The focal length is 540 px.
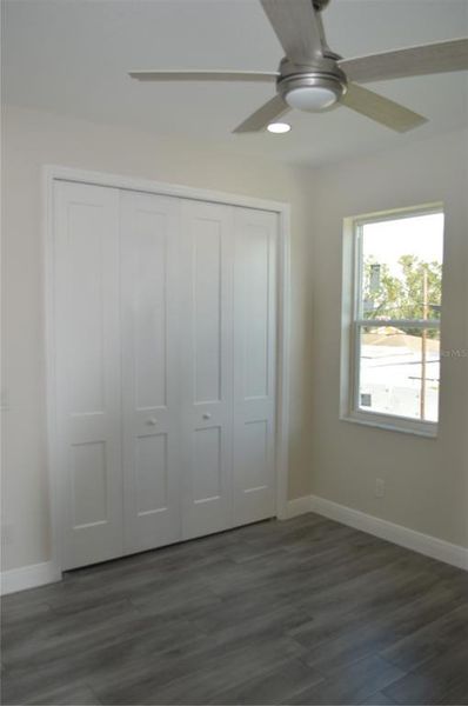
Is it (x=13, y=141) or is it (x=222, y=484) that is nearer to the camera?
(x=13, y=141)

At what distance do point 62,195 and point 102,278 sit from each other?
51 centimetres

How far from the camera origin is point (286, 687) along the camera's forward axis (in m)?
2.24

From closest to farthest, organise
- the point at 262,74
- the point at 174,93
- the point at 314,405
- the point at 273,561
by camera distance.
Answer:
the point at 262,74, the point at 174,93, the point at 273,561, the point at 314,405

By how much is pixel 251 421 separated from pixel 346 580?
1275 millimetres

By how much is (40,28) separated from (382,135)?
6.94 feet

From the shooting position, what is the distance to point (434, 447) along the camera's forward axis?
3463mm

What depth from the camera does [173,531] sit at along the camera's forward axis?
3.63 m

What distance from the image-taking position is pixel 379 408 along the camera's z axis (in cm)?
394

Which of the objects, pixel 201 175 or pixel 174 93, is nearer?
pixel 174 93

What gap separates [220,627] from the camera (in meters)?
2.69

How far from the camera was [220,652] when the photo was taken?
2488 millimetres

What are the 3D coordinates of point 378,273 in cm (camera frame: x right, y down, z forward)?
(105, -58, 392)

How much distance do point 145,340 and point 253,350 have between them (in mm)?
884

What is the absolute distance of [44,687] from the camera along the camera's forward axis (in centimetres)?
225

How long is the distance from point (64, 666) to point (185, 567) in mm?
1054

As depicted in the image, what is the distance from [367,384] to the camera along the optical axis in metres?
4.03

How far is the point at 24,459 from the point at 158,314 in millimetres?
1174

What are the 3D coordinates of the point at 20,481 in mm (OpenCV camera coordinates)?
(-1193, 720, 3010)

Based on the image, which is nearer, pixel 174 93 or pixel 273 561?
pixel 174 93

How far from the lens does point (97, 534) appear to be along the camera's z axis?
3311mm

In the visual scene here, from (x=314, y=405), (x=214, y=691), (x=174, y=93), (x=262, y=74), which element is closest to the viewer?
(x=262, y=74)

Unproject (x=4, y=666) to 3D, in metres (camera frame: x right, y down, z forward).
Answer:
(-1.01, 1.38, 2.38)
